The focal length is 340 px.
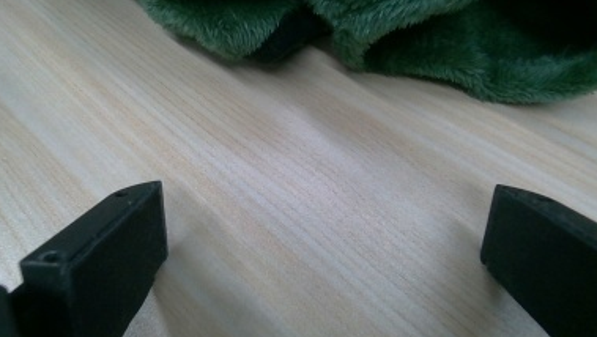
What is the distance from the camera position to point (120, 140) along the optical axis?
0.376 ft

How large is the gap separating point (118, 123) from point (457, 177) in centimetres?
11.6

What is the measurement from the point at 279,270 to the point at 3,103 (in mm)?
118

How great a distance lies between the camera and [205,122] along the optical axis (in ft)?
0.39

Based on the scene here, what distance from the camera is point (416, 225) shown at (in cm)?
10.4

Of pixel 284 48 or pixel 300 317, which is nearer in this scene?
pixel 300 317

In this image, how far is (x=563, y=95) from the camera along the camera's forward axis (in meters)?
0.12

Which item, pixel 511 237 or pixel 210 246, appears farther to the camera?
pixel 210 246

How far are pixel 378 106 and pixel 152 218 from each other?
8.6 centimetres

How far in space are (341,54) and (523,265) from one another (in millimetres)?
89

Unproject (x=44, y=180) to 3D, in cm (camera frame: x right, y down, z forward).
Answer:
(-8.2, 0.4, 10.7)

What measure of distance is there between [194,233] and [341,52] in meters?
0.08

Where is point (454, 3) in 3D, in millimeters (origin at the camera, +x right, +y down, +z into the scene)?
(47, -49, 103)

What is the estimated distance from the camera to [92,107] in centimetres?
12.1

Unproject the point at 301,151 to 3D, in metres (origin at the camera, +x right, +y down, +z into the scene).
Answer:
(0.001, -0.005, 0.114)

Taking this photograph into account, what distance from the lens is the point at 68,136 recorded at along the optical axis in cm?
11.5

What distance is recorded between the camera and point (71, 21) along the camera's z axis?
142 mm

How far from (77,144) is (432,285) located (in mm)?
121

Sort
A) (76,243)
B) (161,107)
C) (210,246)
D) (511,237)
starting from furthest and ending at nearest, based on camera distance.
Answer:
(161,107)
(210,246)
(511,237)
(76,243)

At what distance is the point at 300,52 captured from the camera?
5.34 inches

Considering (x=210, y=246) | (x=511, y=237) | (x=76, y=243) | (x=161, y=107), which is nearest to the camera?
(x=76, y=243)

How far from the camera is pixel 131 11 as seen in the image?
0.475 feet

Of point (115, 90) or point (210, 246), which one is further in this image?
point (115, 90)
